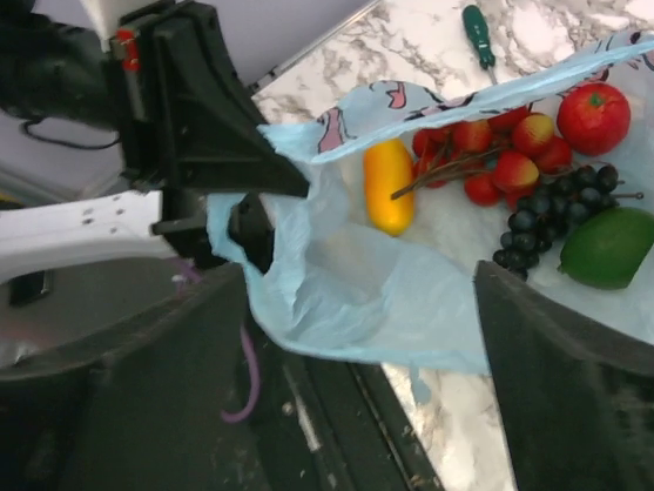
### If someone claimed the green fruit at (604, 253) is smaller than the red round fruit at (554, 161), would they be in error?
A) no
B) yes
B)

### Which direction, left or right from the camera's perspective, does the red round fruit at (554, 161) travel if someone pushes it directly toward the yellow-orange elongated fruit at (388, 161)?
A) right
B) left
B)

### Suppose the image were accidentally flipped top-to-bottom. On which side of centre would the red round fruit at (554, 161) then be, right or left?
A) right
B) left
A)

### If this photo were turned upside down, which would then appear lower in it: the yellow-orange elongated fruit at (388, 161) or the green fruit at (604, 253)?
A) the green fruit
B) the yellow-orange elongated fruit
B)

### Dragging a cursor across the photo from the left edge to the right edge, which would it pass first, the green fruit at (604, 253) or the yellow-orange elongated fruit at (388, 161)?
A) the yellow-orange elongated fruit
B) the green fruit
A)

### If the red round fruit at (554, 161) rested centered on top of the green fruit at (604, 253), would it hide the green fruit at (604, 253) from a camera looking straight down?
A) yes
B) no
B)

